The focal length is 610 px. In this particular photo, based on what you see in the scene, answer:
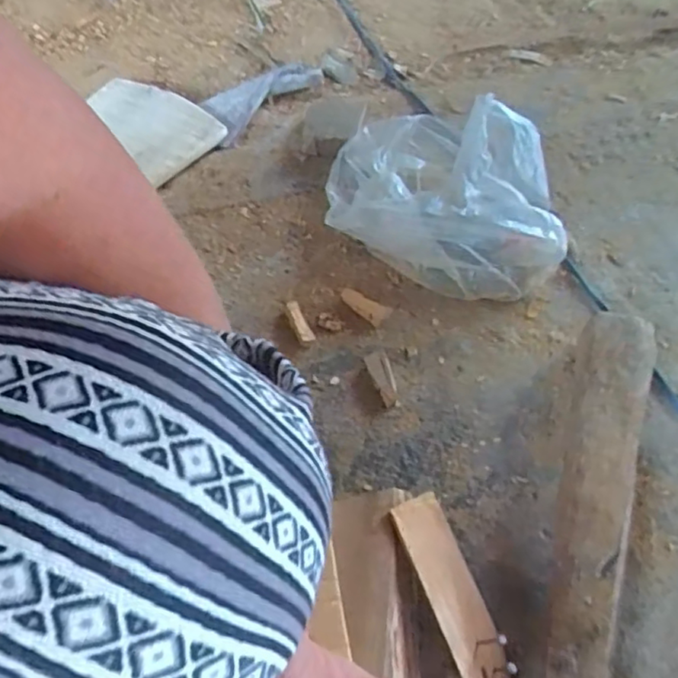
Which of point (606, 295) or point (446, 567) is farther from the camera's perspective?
point (606, 295)

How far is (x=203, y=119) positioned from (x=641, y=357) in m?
0.502

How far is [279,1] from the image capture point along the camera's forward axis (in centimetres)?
86.3

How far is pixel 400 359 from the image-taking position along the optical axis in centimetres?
54.3

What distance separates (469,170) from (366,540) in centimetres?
34.4

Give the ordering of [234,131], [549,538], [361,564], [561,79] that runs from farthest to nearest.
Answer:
[561,79] > [234,131] > [549,538] > [361,564]

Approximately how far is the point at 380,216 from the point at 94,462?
1.595ft

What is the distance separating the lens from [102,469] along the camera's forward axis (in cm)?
10.9

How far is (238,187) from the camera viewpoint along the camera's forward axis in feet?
2.121

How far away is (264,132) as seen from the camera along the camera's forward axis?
697 millimetres

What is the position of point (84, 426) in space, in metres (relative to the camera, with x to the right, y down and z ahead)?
(-0.047, 0.016, 0.113)

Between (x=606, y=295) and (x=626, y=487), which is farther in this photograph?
(x=606, y=295)

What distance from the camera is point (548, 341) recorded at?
1.807 feet

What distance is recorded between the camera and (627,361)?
485mm

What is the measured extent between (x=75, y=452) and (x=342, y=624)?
1.045 ft

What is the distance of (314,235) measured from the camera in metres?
0.615

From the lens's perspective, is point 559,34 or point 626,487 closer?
point 626,487

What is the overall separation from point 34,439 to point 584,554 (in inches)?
15.94

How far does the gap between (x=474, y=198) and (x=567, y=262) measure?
11.8 centimetres

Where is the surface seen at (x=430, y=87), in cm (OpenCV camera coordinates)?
(11.2, -31.1, 75.5)

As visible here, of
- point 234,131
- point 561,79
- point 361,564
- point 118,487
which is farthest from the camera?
point 561,79

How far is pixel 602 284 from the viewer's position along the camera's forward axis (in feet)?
1.942

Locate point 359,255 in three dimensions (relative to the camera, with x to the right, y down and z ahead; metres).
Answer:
(0.020, -0.082, 0.598)
